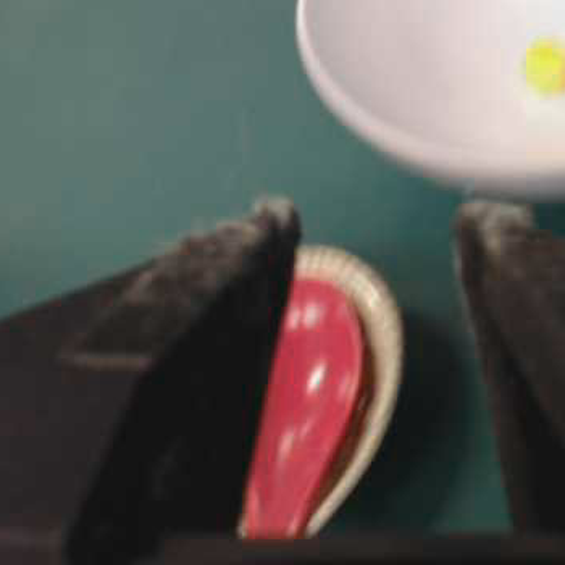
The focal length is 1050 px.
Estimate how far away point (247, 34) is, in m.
0.421
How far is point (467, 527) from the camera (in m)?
0.287
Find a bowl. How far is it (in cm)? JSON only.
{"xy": [415, 66], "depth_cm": 35.8}
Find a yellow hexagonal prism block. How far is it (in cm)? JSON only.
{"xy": [548, 66], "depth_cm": 35.0}
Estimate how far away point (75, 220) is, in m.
0.380
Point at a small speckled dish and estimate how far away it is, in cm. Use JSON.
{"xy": [372, 338], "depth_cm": 30.1}
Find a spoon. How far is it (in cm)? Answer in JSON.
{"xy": [309, 397], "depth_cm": 29.3}
